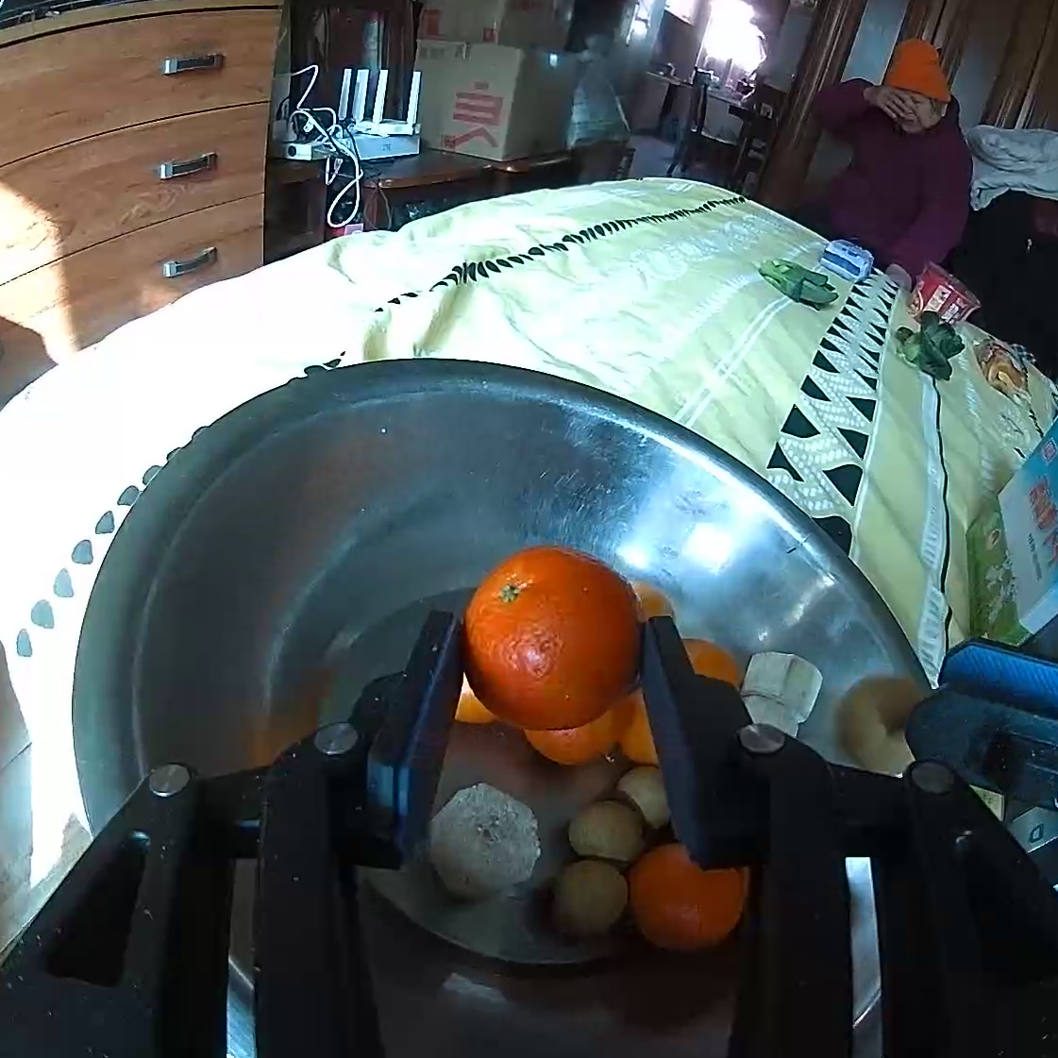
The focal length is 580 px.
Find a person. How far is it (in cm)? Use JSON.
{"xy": [909, 167], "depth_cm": 115.1}
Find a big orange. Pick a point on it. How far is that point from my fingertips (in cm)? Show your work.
Where the fingertips would meet: at (556, 636), depth ≈ 13.1 cm
Big orange: at (550, 639), depth ≈ 10.5 cm
Ahead = object depth - fingertip depth = 10.5 - 13.1 = -2.6 cm
Right of the fingertips ≈ -0.1 cm
Down from the fingertips ≈ -0.6 cm
Straight-line distance = sqrt(ahead^2 + right^2 + down^2) = sqrt((-2.6)^2 + (-0.1)^2 + (-0.6)^2) = 2.7 cm
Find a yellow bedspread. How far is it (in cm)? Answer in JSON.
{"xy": [654, 280], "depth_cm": 60.1}
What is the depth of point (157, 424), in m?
0.28
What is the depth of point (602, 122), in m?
1.70
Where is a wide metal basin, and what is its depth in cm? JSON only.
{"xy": [371, 394], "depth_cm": 20.5}
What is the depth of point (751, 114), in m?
3.48
